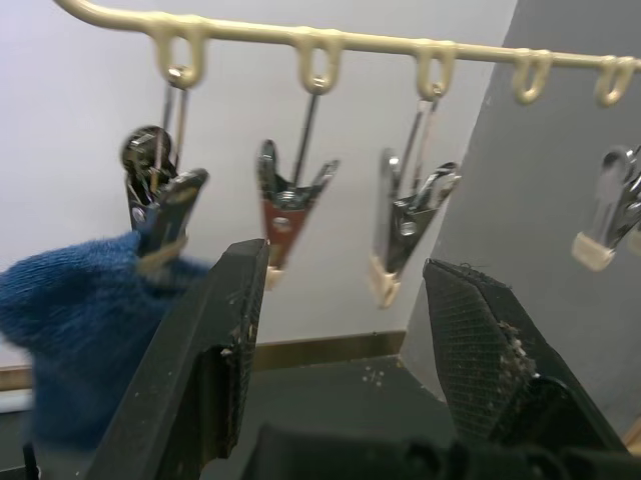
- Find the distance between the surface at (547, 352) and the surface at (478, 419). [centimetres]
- 2 cm.
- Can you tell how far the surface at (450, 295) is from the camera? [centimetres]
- 9 cm.
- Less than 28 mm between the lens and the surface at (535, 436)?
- No.
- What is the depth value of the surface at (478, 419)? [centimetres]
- 7 cm.
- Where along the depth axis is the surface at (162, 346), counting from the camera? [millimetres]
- 66 mm.
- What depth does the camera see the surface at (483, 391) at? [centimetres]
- 7 cm.
